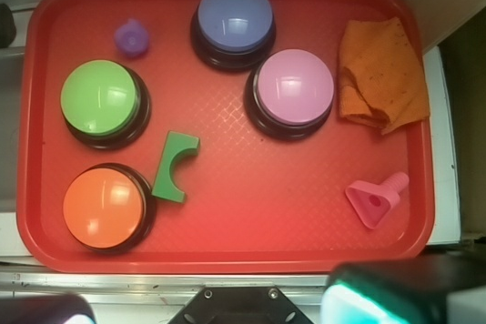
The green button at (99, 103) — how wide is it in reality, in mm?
Approx. 68 millimeters
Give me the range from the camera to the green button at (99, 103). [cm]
Approx. 26.0 centimeters
